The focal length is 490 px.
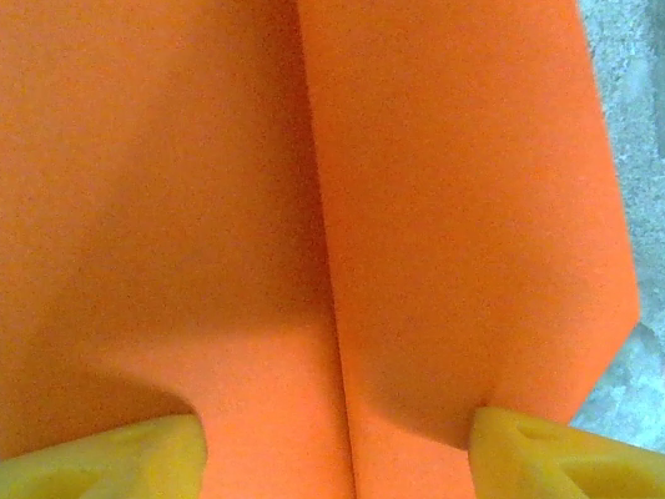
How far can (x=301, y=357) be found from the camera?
0.312 feet

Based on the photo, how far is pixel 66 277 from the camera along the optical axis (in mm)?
68

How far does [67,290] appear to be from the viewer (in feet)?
0.225

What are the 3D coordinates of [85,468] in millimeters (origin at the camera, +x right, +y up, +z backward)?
(-35, -31, -68)

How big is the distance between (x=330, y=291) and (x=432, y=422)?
3.4 cm

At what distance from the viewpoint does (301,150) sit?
83 millimetres

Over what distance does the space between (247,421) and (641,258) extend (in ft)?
0.501

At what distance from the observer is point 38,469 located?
0.222 ft

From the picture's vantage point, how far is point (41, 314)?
68 millimetres

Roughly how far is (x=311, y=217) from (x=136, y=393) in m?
0.041

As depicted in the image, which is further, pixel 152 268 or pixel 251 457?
pixel 251 457

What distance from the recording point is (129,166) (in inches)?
2.69

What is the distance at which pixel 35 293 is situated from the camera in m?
0.066

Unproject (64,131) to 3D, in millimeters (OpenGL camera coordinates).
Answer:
(-35, 15, -63)

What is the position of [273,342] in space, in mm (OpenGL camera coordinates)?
(-11, -17, -91)

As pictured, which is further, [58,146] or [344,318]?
[344,318]

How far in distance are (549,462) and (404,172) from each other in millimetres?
48

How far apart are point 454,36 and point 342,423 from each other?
79 mm

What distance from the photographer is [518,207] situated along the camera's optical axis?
0.082 metres

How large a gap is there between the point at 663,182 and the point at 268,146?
14.7cm

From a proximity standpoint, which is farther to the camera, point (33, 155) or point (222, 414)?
point (222, 414)
